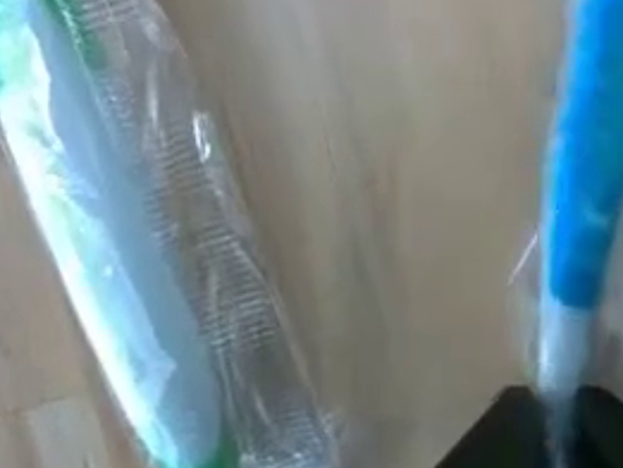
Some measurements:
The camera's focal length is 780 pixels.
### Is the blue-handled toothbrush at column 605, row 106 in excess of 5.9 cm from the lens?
yes

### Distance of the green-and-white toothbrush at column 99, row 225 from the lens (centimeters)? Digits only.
10.0

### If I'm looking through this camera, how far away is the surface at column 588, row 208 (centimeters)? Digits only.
9.5

